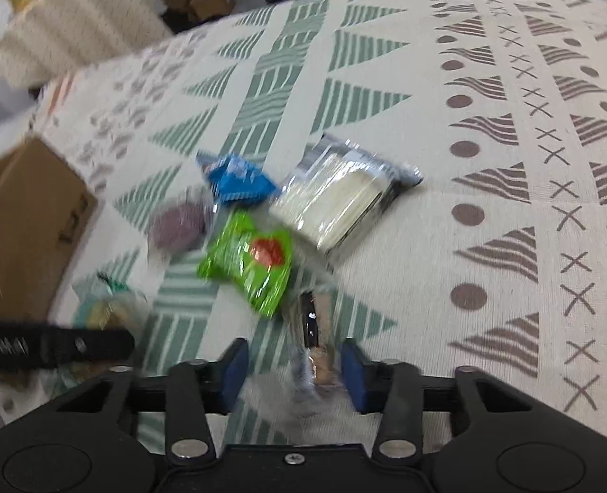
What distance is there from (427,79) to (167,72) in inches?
13.90

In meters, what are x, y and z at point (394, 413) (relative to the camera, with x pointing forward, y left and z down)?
(0.068, -0.020, 0.036)

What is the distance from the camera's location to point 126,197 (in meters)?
0.284

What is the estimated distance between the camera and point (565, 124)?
0.175 meters

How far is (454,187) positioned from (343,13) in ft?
0.923

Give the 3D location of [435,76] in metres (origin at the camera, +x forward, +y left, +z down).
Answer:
(0.235, -0.101, -0.131)

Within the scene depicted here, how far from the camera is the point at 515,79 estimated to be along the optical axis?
0.683 ft

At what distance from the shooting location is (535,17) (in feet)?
0.769

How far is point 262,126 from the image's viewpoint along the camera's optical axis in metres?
0.271

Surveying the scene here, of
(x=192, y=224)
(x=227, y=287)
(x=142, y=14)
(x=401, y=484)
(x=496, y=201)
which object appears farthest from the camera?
(x=142, y=14)

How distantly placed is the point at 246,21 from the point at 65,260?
0.392m

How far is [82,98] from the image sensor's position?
534 mm

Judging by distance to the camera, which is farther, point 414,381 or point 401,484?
point 414,381

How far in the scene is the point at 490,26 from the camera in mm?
247

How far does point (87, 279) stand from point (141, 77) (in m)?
0.369

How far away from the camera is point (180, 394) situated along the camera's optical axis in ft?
0.241

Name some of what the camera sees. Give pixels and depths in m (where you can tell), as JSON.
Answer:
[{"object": "blue crinkled packet", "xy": [236, 182], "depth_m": 0.206}, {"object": "narrow clear-wrapped dark-and-tan snack bar", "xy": [315, 347]}]

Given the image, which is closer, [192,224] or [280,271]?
[280,271]
